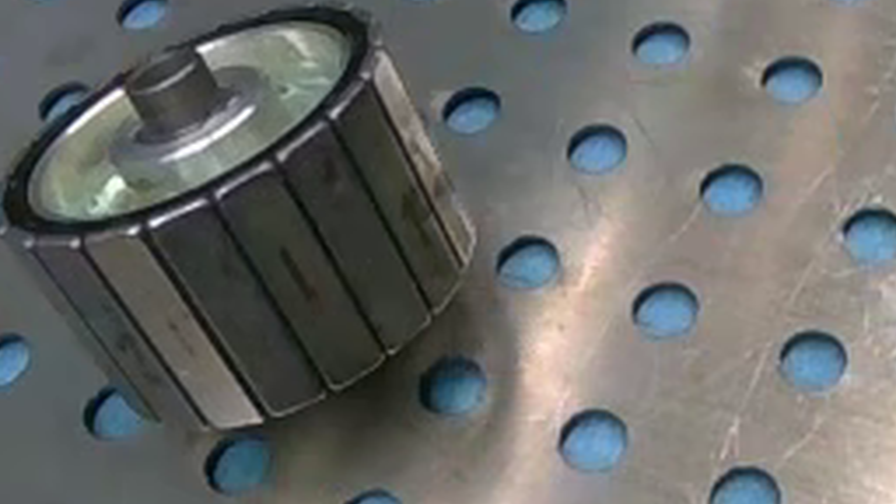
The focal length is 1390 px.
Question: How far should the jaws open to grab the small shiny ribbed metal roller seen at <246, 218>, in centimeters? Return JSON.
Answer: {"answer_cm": 3.3}

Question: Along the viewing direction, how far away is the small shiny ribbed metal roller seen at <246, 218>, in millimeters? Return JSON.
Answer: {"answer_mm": 110}

